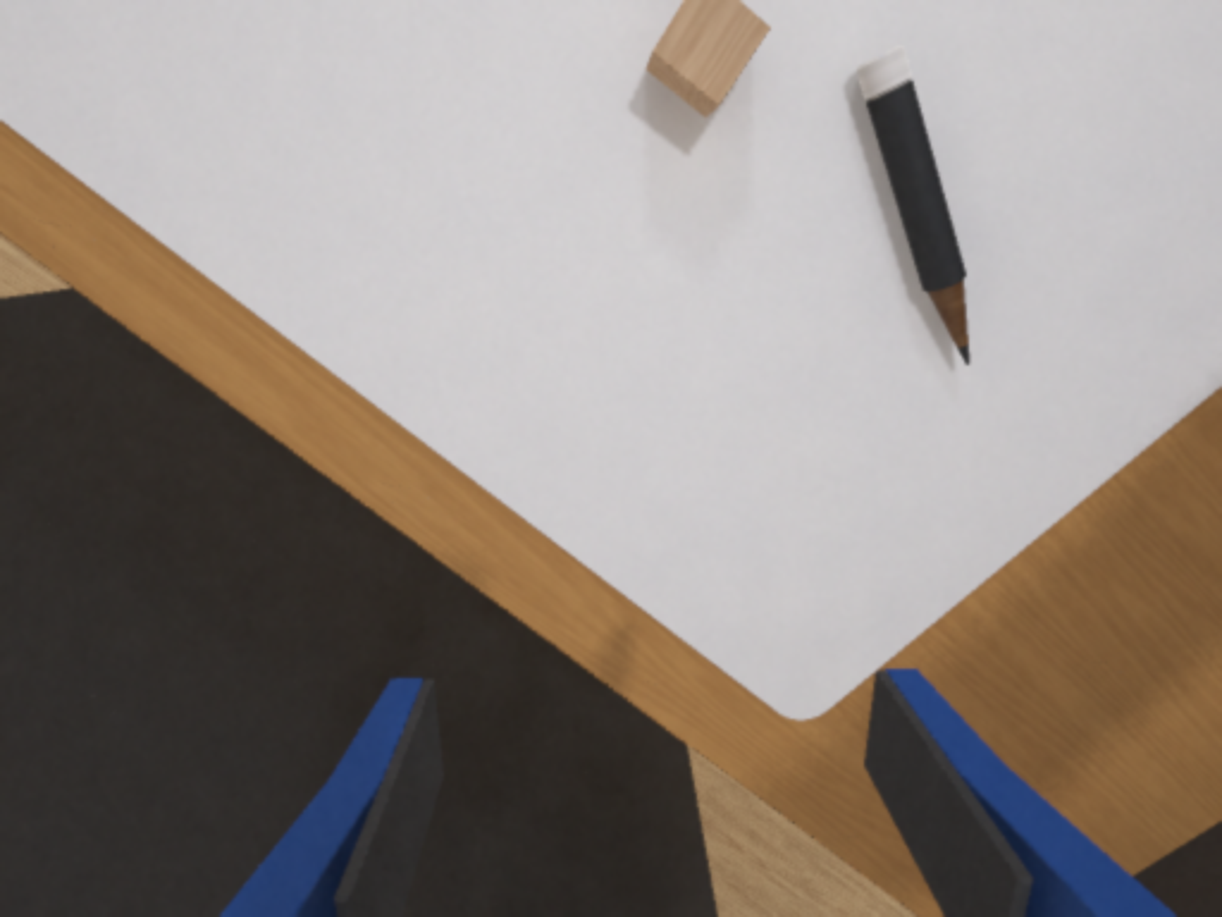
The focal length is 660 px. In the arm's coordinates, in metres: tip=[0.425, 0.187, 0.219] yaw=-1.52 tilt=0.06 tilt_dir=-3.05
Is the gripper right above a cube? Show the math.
Cube: at (707, 51)
Spot straight below the gripper: (620, 436)
Offset right in the picture ≈ 0.027 m
Offset up in the picture ≈ 0.138 m
Picture right, in the arm's axes = (cos(yaw), sin(yaw)) = (cos(-1.52), sin(-1.52)) = (0.051, -0.999)
Picture up, in the arm's axes = (-sin(yaw), cos(yaw)) = (0.999, 0.051)
Move = offset right · picture right + offset up · picture up = 0.027 · (0.051, -0.999) + 0.138 · (0.999, 0.051) = (0.139, -0.020) m
Goal = tip + move = (0.425, 0.187) + (0.139, -0.020) = (0.564, 0.167) m
Distance to move = √(0.139² + (-0.020)²) = 0.140 m
Lined up (within 0.02 m)? 0.140 ≥ 0.02, so no
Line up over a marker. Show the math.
Marker: at (917, 187)
Spot straight below the gripper: (620, 436)
Offset right in the picture ≈ 0.106 m
Offset up in the picture ≈ 0.098 m
Picture right, in the arm's axes = (cos(yaw), sin(yaw)) = (cos(-1.52), sin(-1.52)) = (0.051, -0.999)
Picture up, in the arm's axes = (-sin(yaw), cos(yaw)) = (0.999, 0.051)
Move = offset right · picture right + offset up · picture up = 0.106 · (0.051, -0.999) + 0.098 · (0.999, 0.051) = (0.103, -0.101) m
Goal = tip + move = (0.425, 0.187) + (0.103, -0.101) = (0.528, 0.086) m
Distance to move = √(0.103² + (-0.101)²) = 0.144 m
Lined up before moving (within 0.02 m)? 0.144 ≥ 0.02, so no
